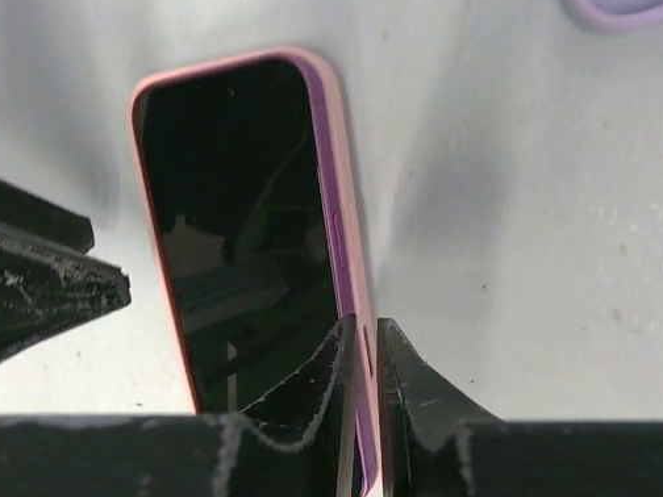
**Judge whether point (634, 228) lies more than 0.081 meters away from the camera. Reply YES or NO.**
YES

